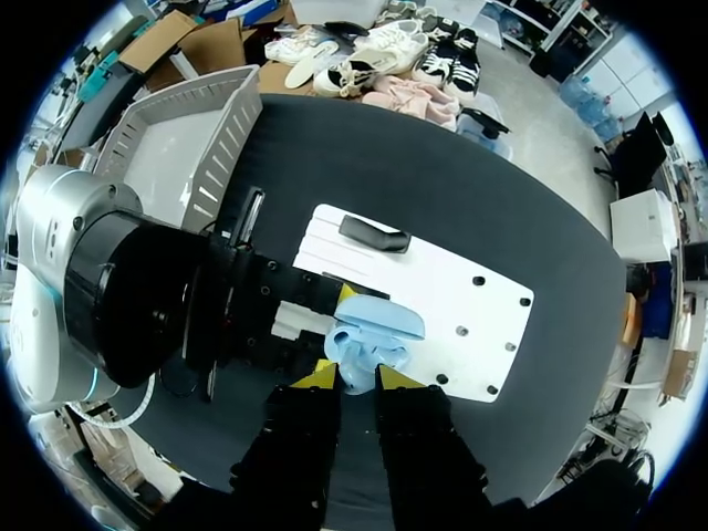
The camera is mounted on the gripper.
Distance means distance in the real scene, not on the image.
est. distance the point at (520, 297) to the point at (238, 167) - 41 cm
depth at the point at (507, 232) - 26 cm
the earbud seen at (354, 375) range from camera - 10 cm
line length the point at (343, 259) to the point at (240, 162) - 20 cm
